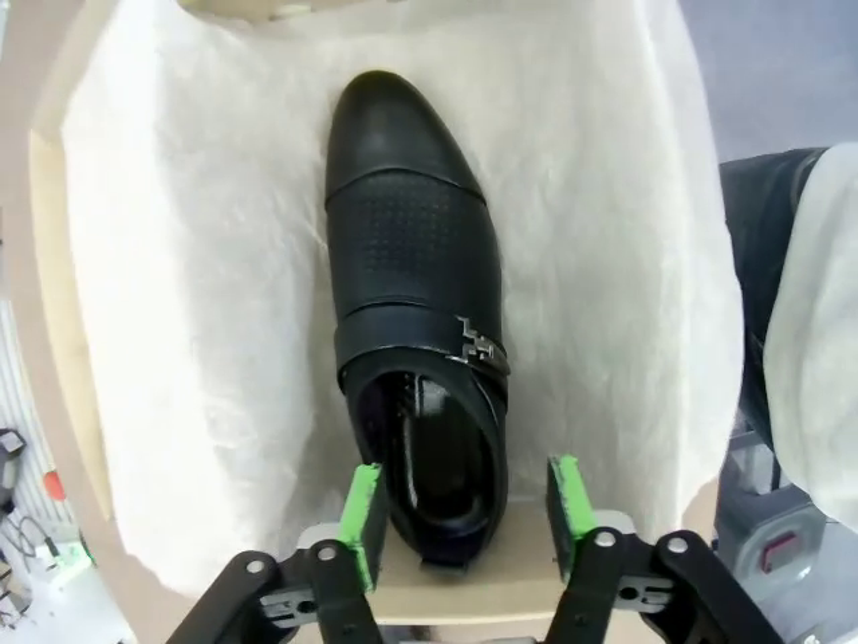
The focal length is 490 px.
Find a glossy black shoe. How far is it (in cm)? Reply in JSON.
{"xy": [412, 242], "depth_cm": 21.4}
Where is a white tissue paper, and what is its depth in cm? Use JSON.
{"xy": [570, 101], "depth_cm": 24.3}
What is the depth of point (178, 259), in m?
0.198
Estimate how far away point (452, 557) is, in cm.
21.9
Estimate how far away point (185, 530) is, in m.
0.239
